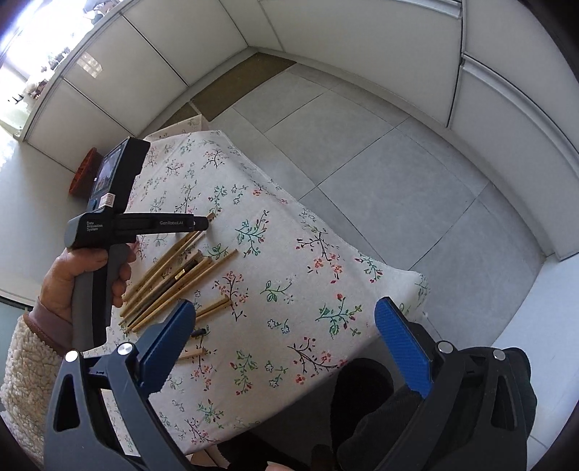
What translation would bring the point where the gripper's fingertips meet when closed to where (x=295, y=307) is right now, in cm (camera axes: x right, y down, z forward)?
(0.8, 3.0, 8.5)

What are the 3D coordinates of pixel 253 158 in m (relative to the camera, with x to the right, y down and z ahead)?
(-0.100, -0.254, 0.665)

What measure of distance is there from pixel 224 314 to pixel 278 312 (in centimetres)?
6.6

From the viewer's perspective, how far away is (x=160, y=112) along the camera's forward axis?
0.945m

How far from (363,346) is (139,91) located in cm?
132.4

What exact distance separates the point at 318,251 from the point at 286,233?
0.040 metres

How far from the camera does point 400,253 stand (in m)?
0.437

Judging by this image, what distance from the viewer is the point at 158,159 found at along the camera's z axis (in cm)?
41.1

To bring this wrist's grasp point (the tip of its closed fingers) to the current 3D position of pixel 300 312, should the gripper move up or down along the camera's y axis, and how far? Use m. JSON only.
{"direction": "down", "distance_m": 0.035}

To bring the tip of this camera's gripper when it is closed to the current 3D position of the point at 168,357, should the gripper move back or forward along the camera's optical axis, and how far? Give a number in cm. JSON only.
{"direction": "back", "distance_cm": 5.3}

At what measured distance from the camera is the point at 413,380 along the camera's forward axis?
6.3cm

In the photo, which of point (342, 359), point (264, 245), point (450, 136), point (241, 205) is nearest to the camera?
point (342, 359)

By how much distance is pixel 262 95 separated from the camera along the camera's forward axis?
2.539ft

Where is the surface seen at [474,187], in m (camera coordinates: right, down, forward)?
(0.473, -0.132, 0.398)

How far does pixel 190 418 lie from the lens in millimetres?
209

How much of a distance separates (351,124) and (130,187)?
1.997 ft

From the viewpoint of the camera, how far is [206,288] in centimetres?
25.9

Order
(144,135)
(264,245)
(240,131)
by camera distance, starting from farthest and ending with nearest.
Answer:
(144,135), (240,131), (264,245)

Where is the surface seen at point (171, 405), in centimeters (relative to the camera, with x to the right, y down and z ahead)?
(-16.5, 23.9, 22.4)

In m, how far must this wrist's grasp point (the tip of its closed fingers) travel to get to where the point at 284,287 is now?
0.096

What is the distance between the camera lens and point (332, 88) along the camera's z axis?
25.84 inches

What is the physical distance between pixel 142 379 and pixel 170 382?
26.0 cm

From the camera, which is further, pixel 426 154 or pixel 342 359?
pixel 426 154

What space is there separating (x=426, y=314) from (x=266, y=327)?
0.356 m

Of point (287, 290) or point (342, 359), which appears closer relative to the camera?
point (342, 359)

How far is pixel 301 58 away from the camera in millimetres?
715

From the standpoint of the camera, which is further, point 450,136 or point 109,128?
point 109,128
